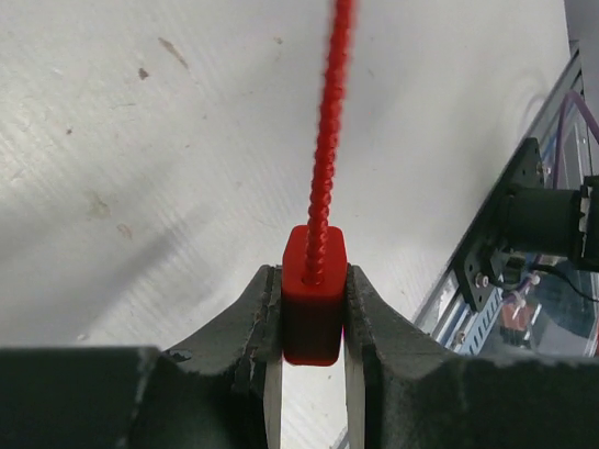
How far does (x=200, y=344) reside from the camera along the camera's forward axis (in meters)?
0.080

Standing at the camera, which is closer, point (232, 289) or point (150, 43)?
point (150, 43)

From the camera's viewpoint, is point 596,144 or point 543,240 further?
point 596,144

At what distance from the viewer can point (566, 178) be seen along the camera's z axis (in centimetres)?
54.6

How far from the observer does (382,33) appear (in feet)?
0.858

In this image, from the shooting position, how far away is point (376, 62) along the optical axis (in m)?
0.260

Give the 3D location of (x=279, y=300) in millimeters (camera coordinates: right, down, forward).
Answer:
(-5, 19, 108)

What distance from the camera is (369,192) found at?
26.7cm

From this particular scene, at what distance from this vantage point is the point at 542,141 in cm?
47.3

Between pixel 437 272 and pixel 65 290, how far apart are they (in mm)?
263

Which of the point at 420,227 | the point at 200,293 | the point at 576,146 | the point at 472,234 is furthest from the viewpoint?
the point at 576,146

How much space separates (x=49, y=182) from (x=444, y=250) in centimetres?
28.0

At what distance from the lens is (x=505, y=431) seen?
0.096ft

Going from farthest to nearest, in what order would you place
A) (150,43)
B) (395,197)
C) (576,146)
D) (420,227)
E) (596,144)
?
(596,144) → (576,146) → (420,227) → (395,197) → (150,43)

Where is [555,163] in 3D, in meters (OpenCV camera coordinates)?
(0.312, -0.075, 0.508)

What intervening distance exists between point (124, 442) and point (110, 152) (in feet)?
0.480

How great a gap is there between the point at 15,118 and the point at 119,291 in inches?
2.73

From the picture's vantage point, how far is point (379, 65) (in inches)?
10.31

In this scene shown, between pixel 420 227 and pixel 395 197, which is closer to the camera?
pixel 395 197

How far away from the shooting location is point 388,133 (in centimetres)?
27.5

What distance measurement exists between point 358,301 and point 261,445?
0.041m

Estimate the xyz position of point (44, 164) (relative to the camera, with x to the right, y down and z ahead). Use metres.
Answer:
(-0.085, -0.020, 0.146)

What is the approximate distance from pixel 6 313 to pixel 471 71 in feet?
1.133
